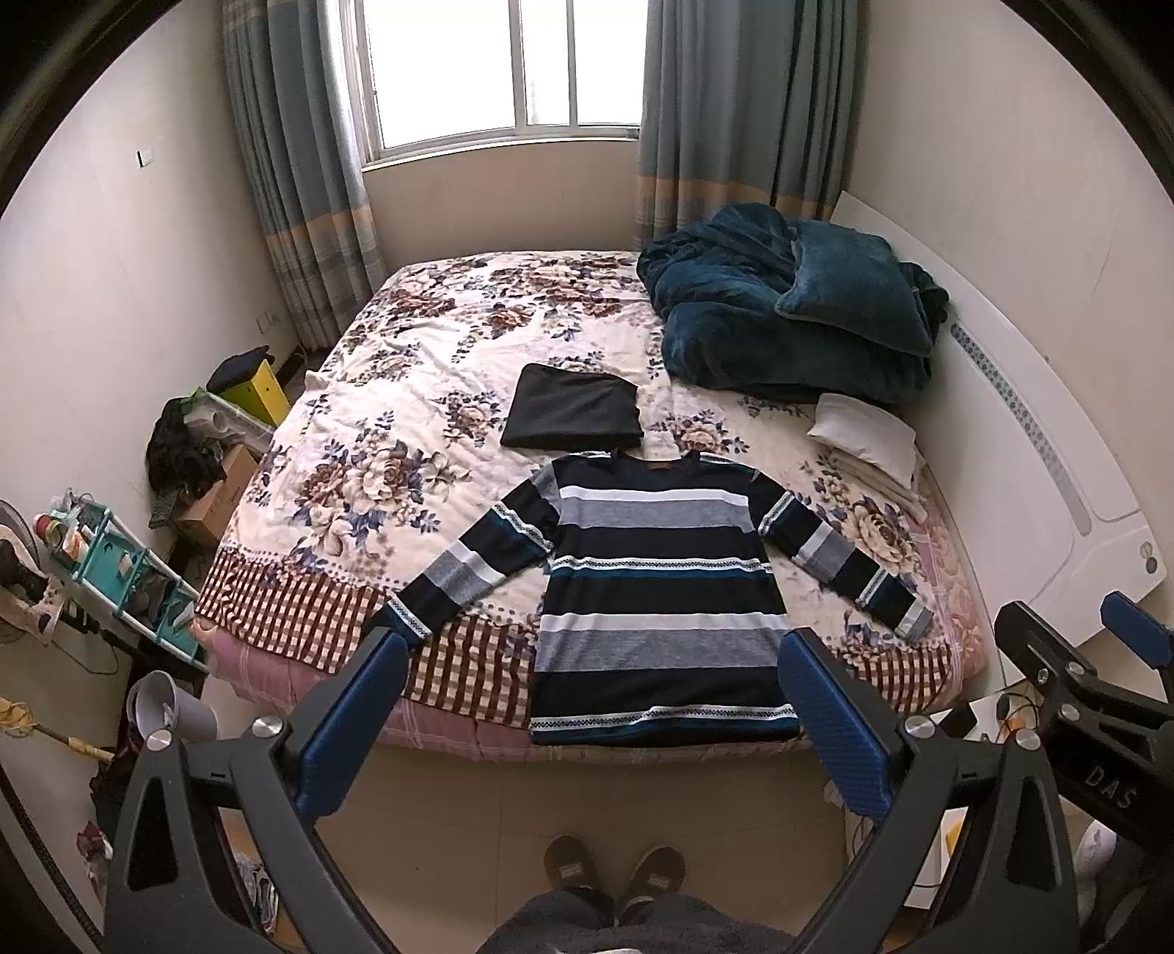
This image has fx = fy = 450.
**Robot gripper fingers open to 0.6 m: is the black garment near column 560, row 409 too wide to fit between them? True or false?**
False.

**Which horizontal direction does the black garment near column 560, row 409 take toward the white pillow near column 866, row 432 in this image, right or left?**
Right.

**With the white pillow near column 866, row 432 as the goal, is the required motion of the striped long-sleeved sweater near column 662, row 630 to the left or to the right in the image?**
Right.

